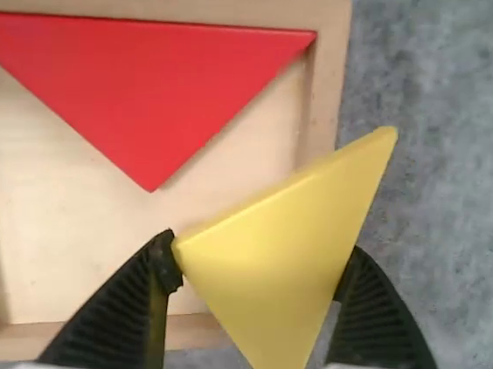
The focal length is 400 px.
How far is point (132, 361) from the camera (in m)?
0.079
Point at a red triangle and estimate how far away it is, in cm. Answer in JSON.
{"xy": [147, 90], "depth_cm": 12.1}
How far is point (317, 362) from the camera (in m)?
0.185
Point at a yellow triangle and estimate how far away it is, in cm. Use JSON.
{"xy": [265, 264], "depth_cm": 10.9}
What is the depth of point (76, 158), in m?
0.130
